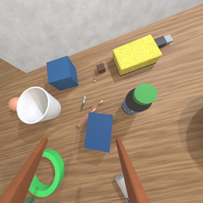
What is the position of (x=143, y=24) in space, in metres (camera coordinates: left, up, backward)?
(-0.241, 0.458, -0.633)

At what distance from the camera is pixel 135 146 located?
0.249 meters

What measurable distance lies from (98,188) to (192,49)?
0.414 meters

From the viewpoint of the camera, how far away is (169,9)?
23.56 inches

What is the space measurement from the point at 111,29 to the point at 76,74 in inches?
18.09

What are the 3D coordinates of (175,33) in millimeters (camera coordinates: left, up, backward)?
(-197, 185, -299)

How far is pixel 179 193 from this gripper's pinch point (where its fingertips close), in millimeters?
257

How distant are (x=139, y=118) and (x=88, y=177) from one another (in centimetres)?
19.2

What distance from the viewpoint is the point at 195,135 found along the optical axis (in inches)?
9.61

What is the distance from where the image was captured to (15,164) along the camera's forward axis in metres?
0.263

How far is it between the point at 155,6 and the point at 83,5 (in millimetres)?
378

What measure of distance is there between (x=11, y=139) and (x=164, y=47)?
0.522m

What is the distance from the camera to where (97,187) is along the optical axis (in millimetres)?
237

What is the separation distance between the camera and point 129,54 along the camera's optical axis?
0.846 feet

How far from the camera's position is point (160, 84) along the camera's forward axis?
274 mm

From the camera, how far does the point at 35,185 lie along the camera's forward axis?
0.232 metres

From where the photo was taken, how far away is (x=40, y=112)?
276 mm

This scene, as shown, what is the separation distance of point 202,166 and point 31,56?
0.820 meters

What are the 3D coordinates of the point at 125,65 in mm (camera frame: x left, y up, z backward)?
(-55, 87, -253)
